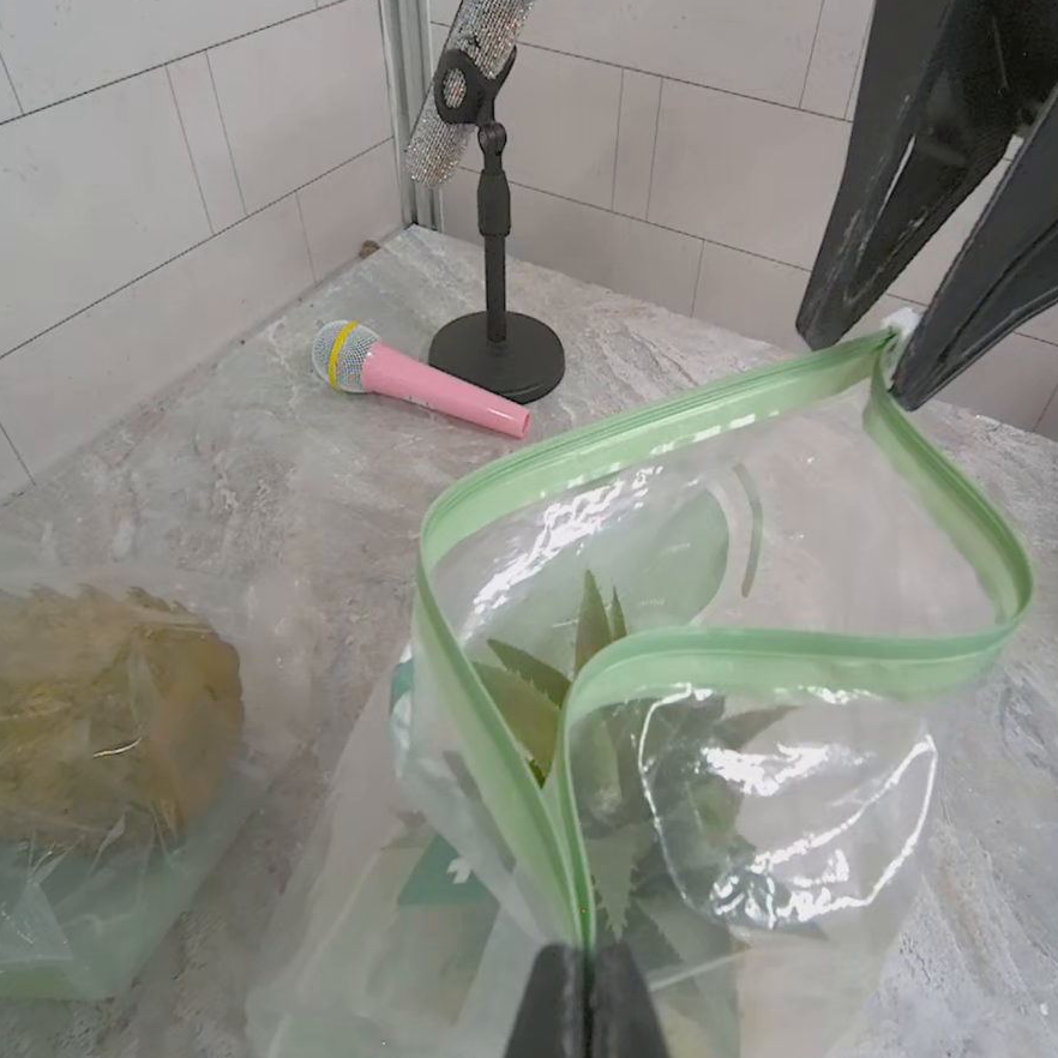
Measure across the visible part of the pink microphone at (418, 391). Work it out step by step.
Actual size ≈ 15.0 cm
Edges: (315, 338), (496, 431)
Size in pixels = √((496 - 315)² + (431 - 338)²) = 203 px
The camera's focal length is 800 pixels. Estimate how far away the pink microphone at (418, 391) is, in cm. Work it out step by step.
Depth = focal length · actual size / size in pixels = 800 · 15.0 / 203 = 59.1 cm
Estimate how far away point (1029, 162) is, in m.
0.171
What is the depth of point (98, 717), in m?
0.323
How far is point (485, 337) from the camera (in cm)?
67.0
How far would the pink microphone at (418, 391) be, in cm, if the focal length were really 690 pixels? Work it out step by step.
Depth = focal length · actual size / size in pixels = 690 · 15.0 / 203 = 51.0 cm
